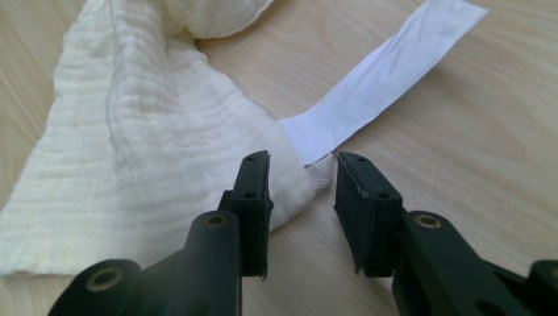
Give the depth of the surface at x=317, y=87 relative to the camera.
Roughly 142 mm

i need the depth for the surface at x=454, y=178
Roughly 112 mm

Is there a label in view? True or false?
True

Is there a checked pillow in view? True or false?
False

